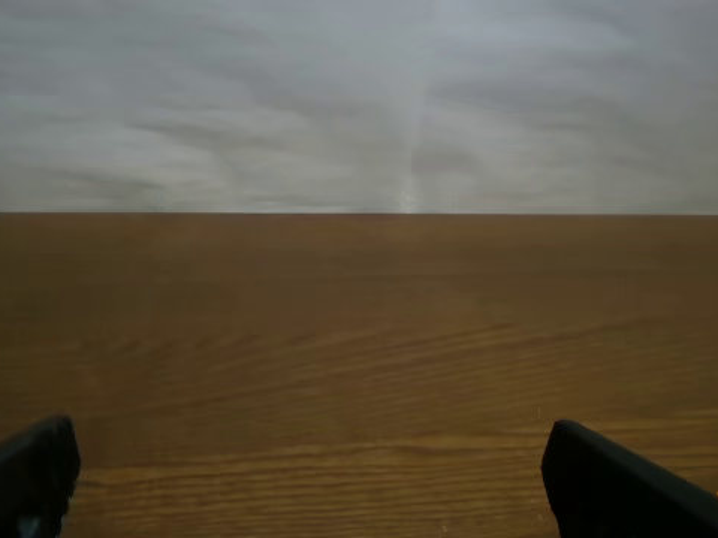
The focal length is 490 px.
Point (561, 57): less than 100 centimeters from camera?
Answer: yes
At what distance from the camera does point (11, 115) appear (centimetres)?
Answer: 50.5 centimeters
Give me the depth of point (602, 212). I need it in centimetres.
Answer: 79.4 centimeters
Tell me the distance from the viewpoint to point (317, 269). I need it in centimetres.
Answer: 52.7 centimeters
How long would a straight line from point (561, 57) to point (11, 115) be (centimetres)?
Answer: 66.9 centimeters
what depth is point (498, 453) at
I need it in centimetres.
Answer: 33.7 centimeters
